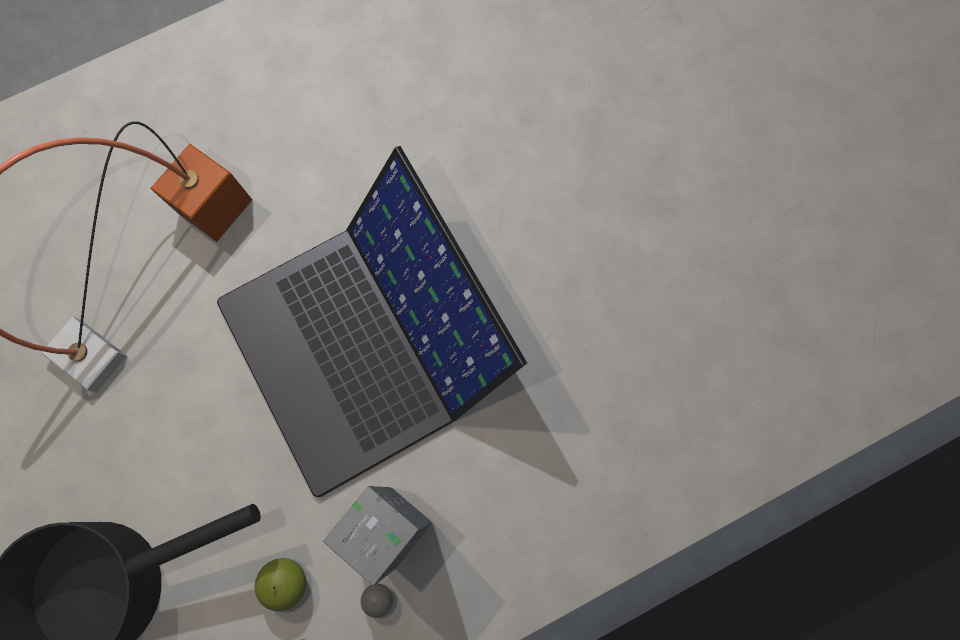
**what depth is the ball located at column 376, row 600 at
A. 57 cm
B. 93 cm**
B

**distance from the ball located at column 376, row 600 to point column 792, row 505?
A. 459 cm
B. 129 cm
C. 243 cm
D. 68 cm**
B

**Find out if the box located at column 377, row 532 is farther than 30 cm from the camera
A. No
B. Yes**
B

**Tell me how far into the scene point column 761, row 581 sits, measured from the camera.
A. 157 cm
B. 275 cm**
A

